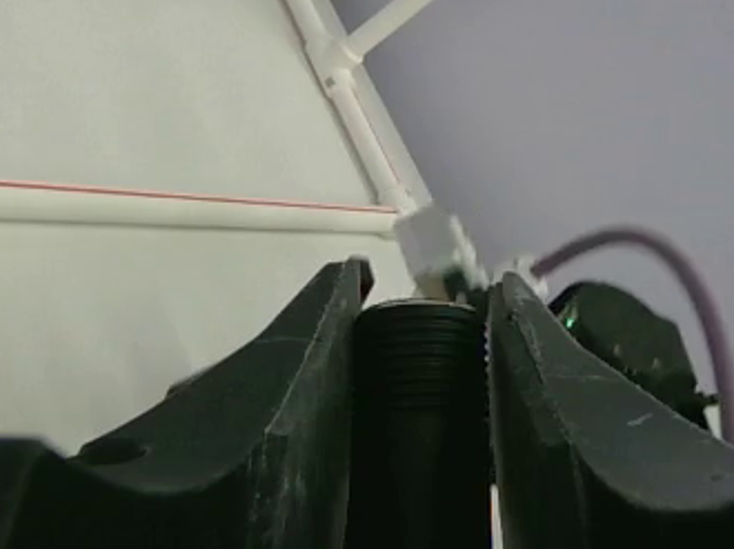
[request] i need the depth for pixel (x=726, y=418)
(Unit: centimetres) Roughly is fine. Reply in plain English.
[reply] Pixel (x=726, y=418) has a depth from the camera of 48 centimetres.
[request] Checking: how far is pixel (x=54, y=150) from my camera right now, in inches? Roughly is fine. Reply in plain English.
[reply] Pixel (x=54, y=150) sits 23 inches from the camera.
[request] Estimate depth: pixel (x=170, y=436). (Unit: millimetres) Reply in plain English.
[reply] Pixel (x=170, y=436) lies at roughly 81 millimetres from the camera.
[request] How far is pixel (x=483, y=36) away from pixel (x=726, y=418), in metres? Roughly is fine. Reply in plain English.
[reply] As the crow flies, pixel (x=483, y=36) to pixel (x=726, y=418) is 0.63 metres.
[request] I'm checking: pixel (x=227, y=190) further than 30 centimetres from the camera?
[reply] yes
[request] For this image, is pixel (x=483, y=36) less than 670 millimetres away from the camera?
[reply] no
